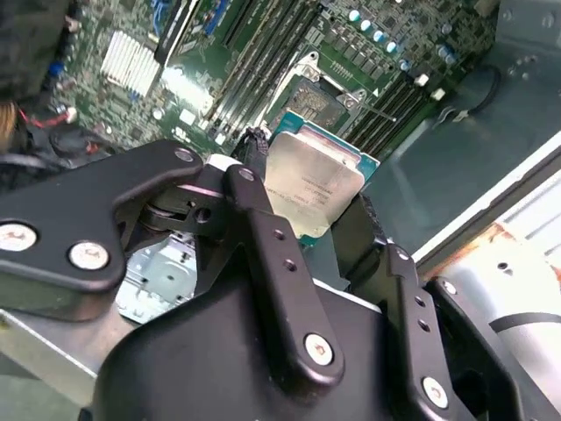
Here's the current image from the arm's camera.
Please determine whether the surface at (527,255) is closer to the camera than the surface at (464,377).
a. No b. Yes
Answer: a. No
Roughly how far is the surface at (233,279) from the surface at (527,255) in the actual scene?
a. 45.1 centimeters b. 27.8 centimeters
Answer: a. 45.1 centimeters
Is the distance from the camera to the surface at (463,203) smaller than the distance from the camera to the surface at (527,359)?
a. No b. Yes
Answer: b. Yes
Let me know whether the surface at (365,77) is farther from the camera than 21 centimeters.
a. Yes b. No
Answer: a. Yes
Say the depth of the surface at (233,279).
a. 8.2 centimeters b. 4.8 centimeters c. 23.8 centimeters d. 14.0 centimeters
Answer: a. 8.2 centimeters
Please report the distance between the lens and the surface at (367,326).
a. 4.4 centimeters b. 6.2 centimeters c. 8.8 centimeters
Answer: c. 8.8 centimeters
